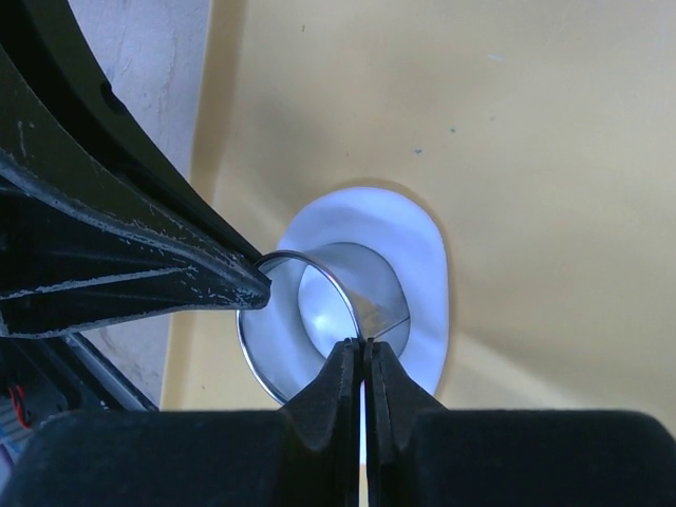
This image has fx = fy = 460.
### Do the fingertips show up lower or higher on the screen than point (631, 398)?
higher

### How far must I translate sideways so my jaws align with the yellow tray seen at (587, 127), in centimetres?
6.6 to the right

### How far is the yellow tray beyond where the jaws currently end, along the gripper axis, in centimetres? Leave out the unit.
3.8

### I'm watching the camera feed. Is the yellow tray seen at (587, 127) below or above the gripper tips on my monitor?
above

